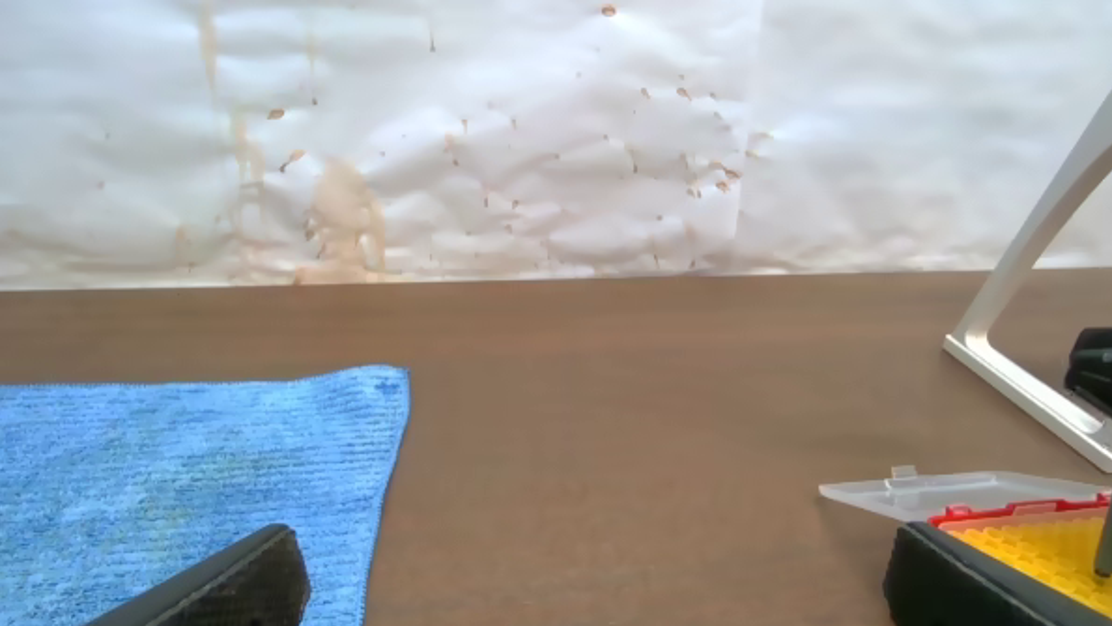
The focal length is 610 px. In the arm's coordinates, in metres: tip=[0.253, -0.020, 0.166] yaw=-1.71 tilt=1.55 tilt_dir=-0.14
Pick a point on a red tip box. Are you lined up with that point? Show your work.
Red tip box: pixel (1069, 548)
Going straight down, the gripper lands: below the image
Offset right in the image ≈ 0.211 m
Offset up in the image ≈ 0.134 m
Image right, in the arm's axes = (cos(yaw), sin(yaw)) = (cos(-1.71), sin(-1.71)) = (-0.139, -0.990)
Image up, in the arm's axes = (-sin(yaw), cos(yaw)) = (0.990, -0.139)
Move = offset right × image right + offset up × image up = 0.211 × (-0.139, -0.990) + 0.134 × (0.990, -0.139) = (0.103, -0.228) m
Goal = tip + move = (0.253, -0.020) + (0.103, -0.228) = (0.356, -0.248) m
Distance to move = √(0.103² + (-0.228)²) = 0.250 m
Lined up (within 0.02 m)? 0.250 ≥ 0.02, so no
